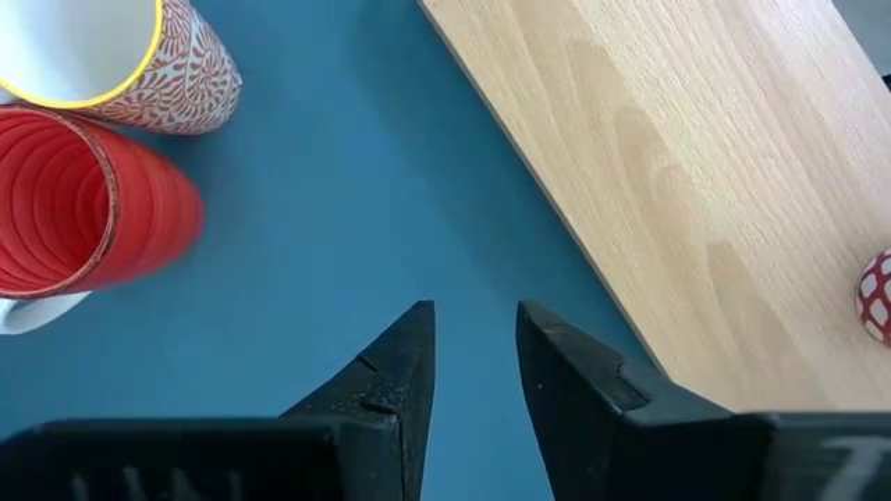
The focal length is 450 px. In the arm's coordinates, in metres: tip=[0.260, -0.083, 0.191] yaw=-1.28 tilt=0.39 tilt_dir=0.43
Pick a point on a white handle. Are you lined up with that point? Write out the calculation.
White handle: at (29, 317)
Where the gripper would land: (477, 285)
Offset right in the picture ~ -0.236 m
Offset up in the picture ~ -0.013 m
Picture right, in the arm's axes = (cos(yaw), sin(yaw)) = (cos(-1.28), sin(-1.28)) = (0.287, -0.958)
Picture up, in the arm's axes = (-sin(yaw), cos(yaw)) = (0.958, 0.287)
Move = offset right * picture right + offset up * picture up = -0.236 * (0.287, -0.958) + (-0.013) * (0.958, 0.287) = (-0.080, 0.222) m
New position = tip + move = (0.260, -0.083) + (-0.080, 0.222) = (0.180, 0.139) m
Length of the move = sqrt((-0.080)**2 + 0.222**2) = 0.236 m
Lined up (within 0.02 m)? 0.236 >= 0.02, so no
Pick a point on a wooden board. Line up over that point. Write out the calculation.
Wooden board: at (691, 110)
Where the gripper would land: (477, 285)
Offset right in the picture ~ 0.121 m
Offset up in the picture ~ 0.102 m
Picture right, in the arm's axes = (cos(yaw), sin(yaw)) = (cos(-1.28), sin(-1.28)) = (0.287, -0.958)
Picture up, in the arm's axes = (-sin(yaw), cos(yaw)) = (0.958, 0.287)
Move = offset right * picture right + offset up * picture up = 0.121 * (0.287, -0.958) + 0.102 * (0.958, 0.287) = (0.132, -0.087) m
New position = tip + move = (0.260, -0.083) + (0.132, -0.087) = (0.392, -0.170) m
Length of the move = sqrt(0.132**2 + (-0.087)**2) = 0.158 m
Lined up already (within 0.02 m)? 0.158 >= 0.02, so no
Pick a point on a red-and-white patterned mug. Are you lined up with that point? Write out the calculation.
Red-and-white patterned mug: at (113, 60)
Where the gripper would land: (477, 285)
Offset right in the picture ~ -0.174 m
Offset up in the picture ~ 0.113 m
Picture right, in the arm's axes = (cos(yaw), sin(yaw)) = (cos(-1.28), sin(-1.28)) = (0.287, -0.958)
Picture up, in the arm's axes = (-sin(yaw), cos(yaw)) = (0.958, 0.287)
Move = offset right * picture right + offset up * picture up = -0.174 * (0.287, -0.958) + 0.113 * (0.958, 0.287) = (0.058, 0.199) m
New position = tip + move = (0.260, -0.083) + (0.058, 0.199) = (0.318, 0.116) m
Length of the move = sqrt(0.058**2 + 0.199**2) = 0.207 m
Lined up (within 0.02 m)? 0.207 >= 0.02, so no
